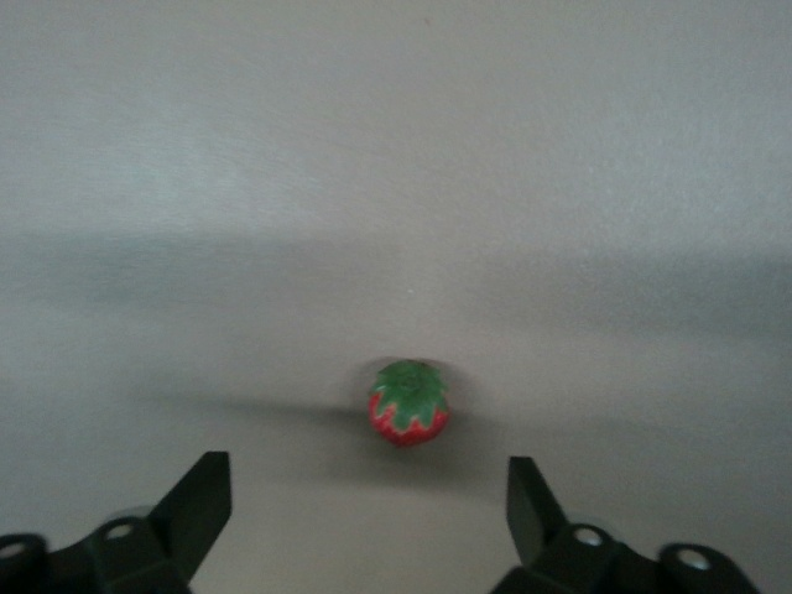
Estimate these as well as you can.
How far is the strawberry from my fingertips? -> 29 mm
